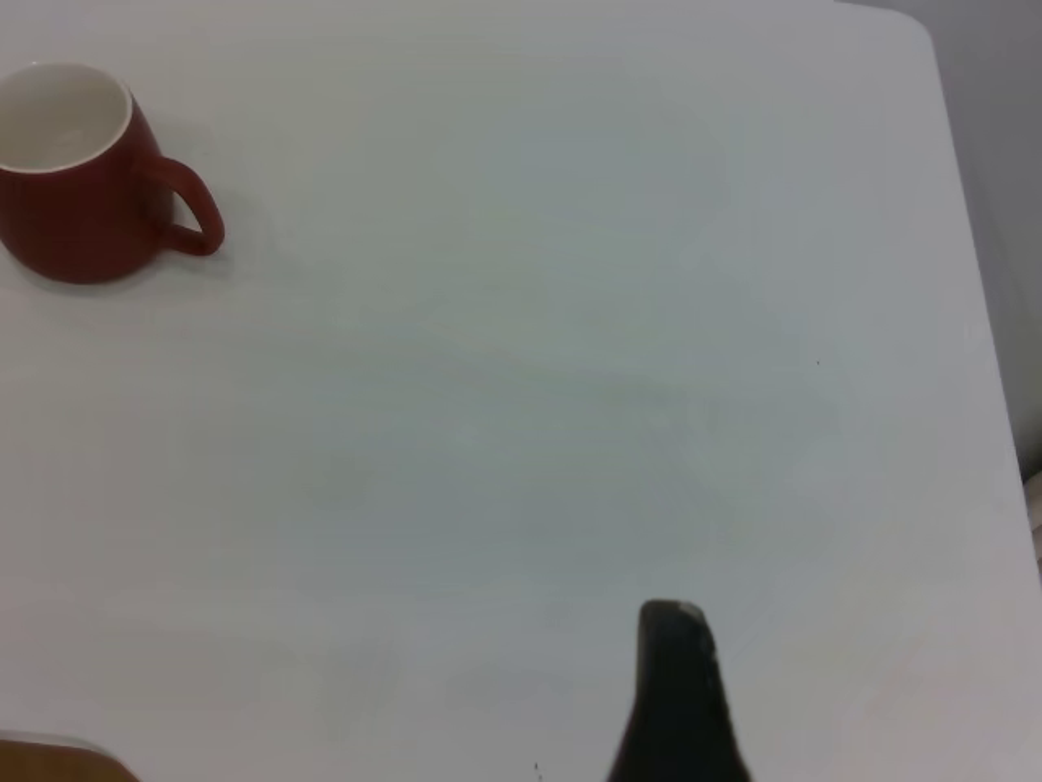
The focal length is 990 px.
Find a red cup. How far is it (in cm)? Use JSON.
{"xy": [88, 186], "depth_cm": 48.9}
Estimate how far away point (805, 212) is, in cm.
62.3
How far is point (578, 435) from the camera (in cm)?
53.0
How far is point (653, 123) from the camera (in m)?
0.65
